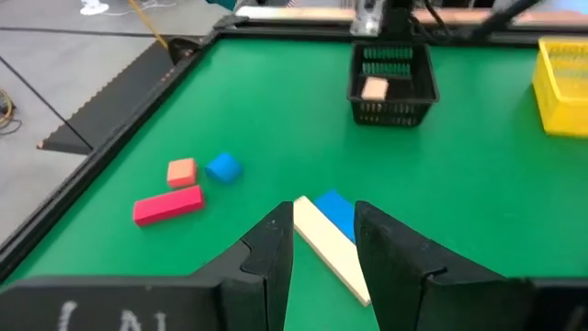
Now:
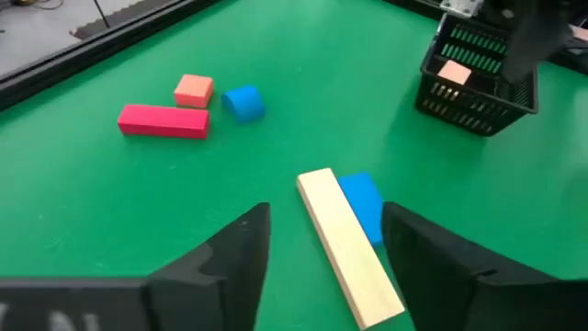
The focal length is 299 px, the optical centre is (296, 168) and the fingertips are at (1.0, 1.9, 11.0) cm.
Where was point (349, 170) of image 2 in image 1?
[320, 192]
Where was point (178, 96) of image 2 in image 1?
[171, 181]
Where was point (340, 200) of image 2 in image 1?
[320, 217]
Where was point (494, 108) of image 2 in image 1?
[410, 107]
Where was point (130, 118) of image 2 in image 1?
[142, 212]
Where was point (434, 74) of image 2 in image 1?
[358, 98]
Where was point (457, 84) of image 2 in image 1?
[377, 99]
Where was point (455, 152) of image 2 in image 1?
[396, 147]
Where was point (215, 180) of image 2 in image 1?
[223, 236]
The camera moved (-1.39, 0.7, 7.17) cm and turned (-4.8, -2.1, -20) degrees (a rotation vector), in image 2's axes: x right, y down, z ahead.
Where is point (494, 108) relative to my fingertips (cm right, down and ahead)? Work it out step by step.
Same point in image 1: (410, 107)
Lens distortion: small
Corrected for the turn = (410, 107) rotated by (4.8, 2.1, 20) degrees = (443, 126)
Shift in x = 443 - 494 = -51 px
Pixels from centre = 443 - 296 = 147 px
Depth = (focal length × move right - pixels from centre × move ahead) / shift = (299 × (-1.39) - 147 × 7.17) / (-51) = (-415.61 - 1053.99) / (-51) = -1469.6 / (-51) = 28.8 cm
Right of the camera ≈ 19.4 cm
Down from the camera ≈ -5.9 cm
Offset = (right, down, depth) - fingertips = (19.4, -5.9, 28.8) - (1.0, 1.9, 11.0) = (18.4, -7.8, 17.8) cm
Between the fingers? no
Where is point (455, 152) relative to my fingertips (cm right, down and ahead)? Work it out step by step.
Same point in image 1: (396, 147)
Lens distortion: small
Corrected for the turn = (396, 147) rotated by (4.8, 2.1, 20) degrees = (414, 160)
Shift in x = 414 - 455 = -41 px
Pixels from centre = 414 - 296 = 118 px
Depth = (focal length × move right - pixels from centre × move ahead) / shift = (299 × (-1.39) - 118 × 7.17) / (-41) = (-415.61 - 846.06) / (-41) = -1261.67 / (-41) = 30.8 cm
Right of the camera ≈ 16.6 cm
Down from the camera ≈ -1.7 cm
Offset = (right, down, depth) - fingertips = (16.6, -1.7, 30.8) - (1.0, 1.9, 11.0) = (15.6, -3.6, 19.8) cm
Between the fingers? no
